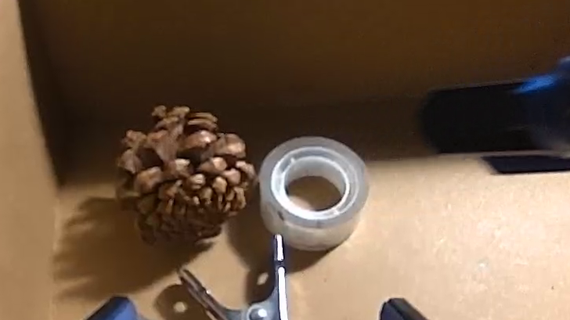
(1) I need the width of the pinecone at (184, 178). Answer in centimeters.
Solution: 4.8 centimeters
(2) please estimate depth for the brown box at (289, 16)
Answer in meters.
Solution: 0.217 meters
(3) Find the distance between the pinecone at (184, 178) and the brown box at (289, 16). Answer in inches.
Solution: 3.0 inches
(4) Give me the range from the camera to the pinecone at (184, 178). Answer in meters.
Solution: 0.192 meters
